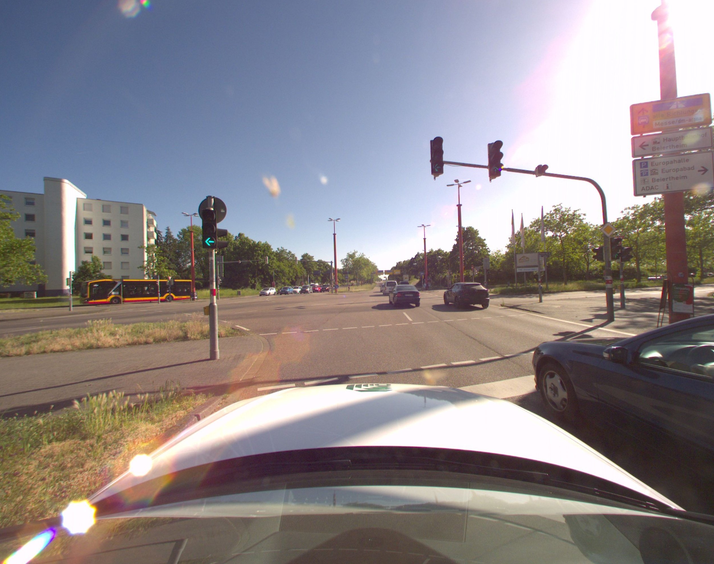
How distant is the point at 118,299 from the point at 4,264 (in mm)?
12126

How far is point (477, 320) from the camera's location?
421 inches

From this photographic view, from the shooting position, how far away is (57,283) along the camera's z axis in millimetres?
49022

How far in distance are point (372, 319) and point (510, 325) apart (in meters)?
5.33

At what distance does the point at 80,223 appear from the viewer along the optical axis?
176 ft

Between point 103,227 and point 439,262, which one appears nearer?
point 103,227

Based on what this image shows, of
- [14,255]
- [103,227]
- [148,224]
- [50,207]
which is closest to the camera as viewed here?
[14,255]

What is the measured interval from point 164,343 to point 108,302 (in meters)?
37.2

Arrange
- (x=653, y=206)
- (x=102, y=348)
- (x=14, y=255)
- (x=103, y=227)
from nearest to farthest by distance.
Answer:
(x=102, y=348)
(x=653, y=206)
(x=14, y=255)
(x=103, y=227)

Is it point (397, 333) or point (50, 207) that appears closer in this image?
point (397, 333)

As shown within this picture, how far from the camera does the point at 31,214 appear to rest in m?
50.7

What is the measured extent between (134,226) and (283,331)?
65.5 meters

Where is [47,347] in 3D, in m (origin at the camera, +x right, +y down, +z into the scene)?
(-8.30, 1.73, 7.67)

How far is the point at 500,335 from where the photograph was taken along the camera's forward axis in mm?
7790

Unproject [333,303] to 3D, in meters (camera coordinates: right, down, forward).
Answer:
(-1.82, 1.68, 21.88)

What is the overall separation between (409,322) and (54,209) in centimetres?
6795

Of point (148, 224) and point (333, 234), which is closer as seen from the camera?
point (333, 234)

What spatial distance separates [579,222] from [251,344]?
133 ft

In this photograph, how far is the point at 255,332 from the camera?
964cm

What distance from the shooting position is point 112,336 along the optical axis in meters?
8.50

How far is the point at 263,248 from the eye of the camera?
67090 millimetres

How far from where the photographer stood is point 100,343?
7966 millimetres

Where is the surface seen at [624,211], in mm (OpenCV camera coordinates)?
(39478, -10198, 39112)
